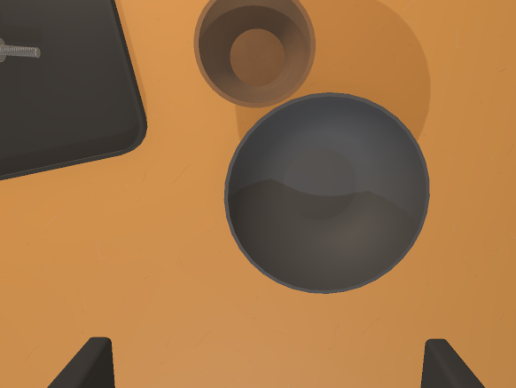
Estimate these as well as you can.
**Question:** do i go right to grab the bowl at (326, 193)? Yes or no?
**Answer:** yes

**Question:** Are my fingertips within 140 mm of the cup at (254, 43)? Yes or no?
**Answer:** no

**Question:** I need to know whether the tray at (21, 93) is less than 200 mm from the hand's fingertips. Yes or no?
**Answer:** no

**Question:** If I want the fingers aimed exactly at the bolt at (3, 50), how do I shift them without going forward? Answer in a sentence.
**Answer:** For the TCP to aim directly at the bolt at (3, 50), the required in-plane correction is 215 mm left and 94 mm up.

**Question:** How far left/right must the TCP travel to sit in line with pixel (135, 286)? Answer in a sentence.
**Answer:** Lining my fingers up with pixel (135, 286) takes a sideways move of 131 mm left.

